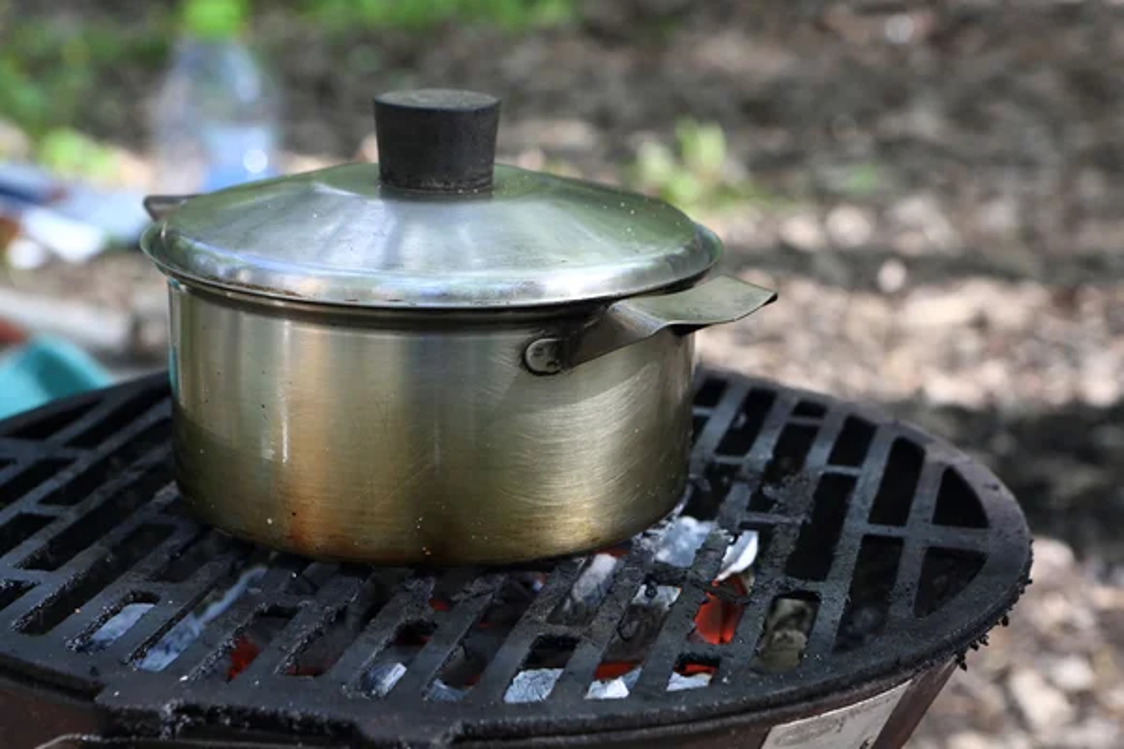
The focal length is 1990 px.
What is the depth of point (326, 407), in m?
0.719
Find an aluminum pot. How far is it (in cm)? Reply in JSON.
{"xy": [435, 349], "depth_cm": 70.3}
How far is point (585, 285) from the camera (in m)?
0.709
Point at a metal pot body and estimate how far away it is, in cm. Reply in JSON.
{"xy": [420, 433], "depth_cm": 71.7}
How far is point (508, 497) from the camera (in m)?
0.734
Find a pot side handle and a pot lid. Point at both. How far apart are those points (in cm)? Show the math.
Pot side handle: at (649, 323), depth ≈ 69.3 cm
Pot lid: at (433, 225), depth ≈ 72.9 cm
Offset in the image plane ≈ 8.6 cm
Depth offset = 72.9 - 69.3 = 3.6 cm
Distance = sqrt(offset in the image plane^2 + depth offset^2) = sqrt(8.6^2 + 3.6^2) = 9.3 cm
